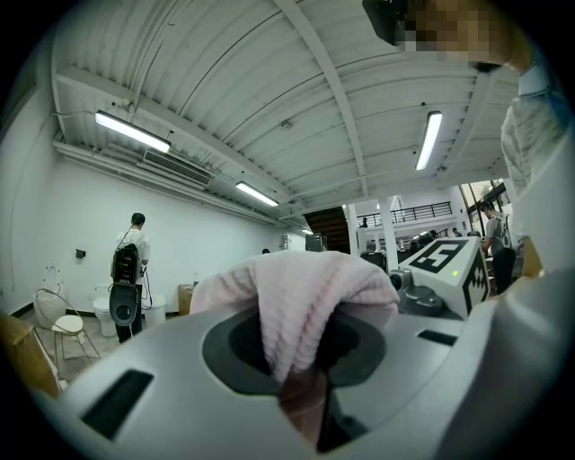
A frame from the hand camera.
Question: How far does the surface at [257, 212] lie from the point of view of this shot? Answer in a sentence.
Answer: Its depth is about 13.8 feet.

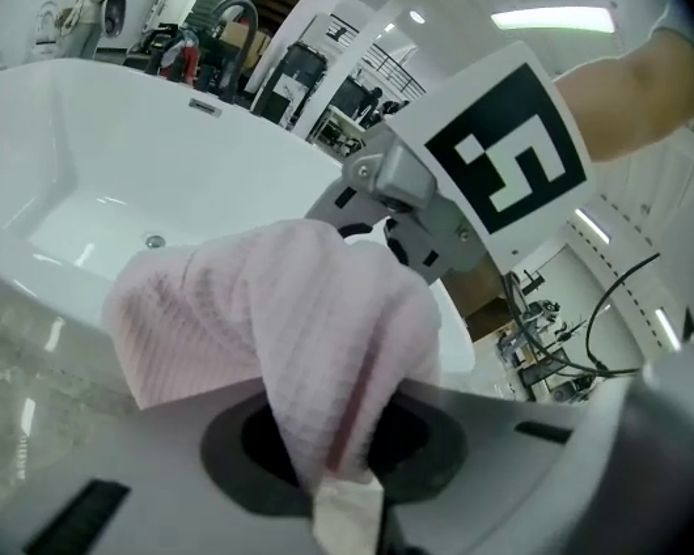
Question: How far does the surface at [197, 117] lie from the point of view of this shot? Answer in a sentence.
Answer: Its depth is about 1.3 feet.

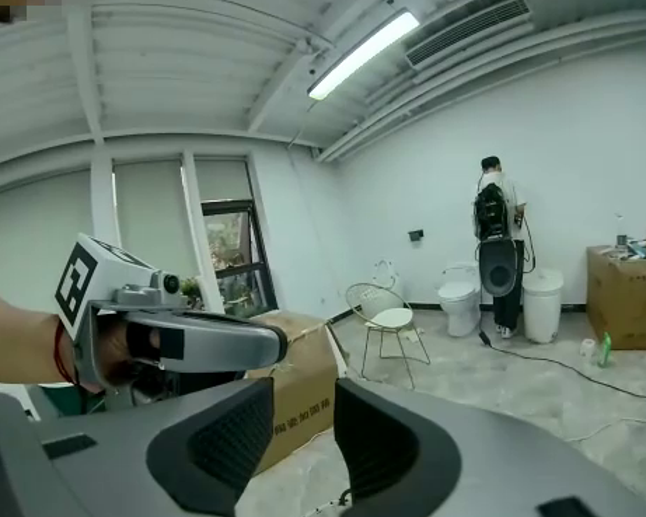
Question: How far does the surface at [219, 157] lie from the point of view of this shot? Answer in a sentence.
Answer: Its depth is about 8.0 feet.

